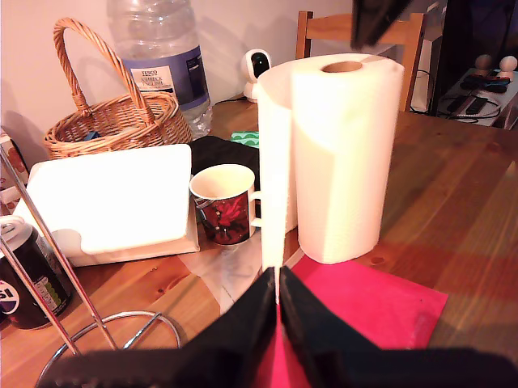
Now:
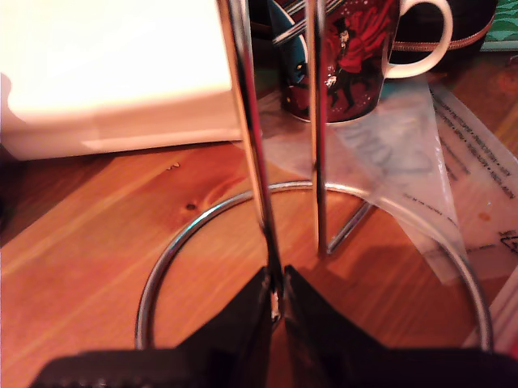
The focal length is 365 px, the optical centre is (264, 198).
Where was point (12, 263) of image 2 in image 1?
[78, 319]
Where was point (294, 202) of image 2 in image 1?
[207, 287]
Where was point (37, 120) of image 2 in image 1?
[93, 254]
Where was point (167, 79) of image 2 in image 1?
[151, 236]
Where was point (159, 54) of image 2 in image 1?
[148, 224]
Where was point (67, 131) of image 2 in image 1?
[105, 256]
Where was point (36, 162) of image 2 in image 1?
[84, 266]
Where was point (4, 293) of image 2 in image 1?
[76, 332]
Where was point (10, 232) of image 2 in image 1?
[75, 304]
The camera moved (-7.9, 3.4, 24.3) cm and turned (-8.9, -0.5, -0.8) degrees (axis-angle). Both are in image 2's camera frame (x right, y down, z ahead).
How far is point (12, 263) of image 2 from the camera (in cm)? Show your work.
Match in image 1: (78, 319)
Lens distortion: small
With the camera's turn undone = (78, 319) rotated by (8.9, 0.5, 0.8) degrees = (88, 256)
Disparity in x = 88 - 12 = 76 px
Pixels from centre = 88 - 264 = -176 px
Depth = (focal length · move right - pixels from centre · move ahead) / disparity = (365 · (-7.9) - (-176) · 24.3) / 76 = (-2883.5 - (-4276.8)) / 76 = 1393.3 / 76 = 18.3 cm
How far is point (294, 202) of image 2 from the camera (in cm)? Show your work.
Match in image 1: (207, 287)
Lens distortion: small
With the camera's turn undone = (207, 287) rotated by (8.9, 0.5, 0.8) degrees = (211, 228)
Disparity in x = 211 - 294 = -83 px
Pixels from centre = 211 - 264 = -53 px
Depth = (focal length · move right - pixels from centre · move ahead) / disparity = (365 · (-7.9) - (-53) · 24.3) / (-83) = (-2883.5 - (-1287.9)) / (-83) = -1595.6 / (-83) = 19.2 cm
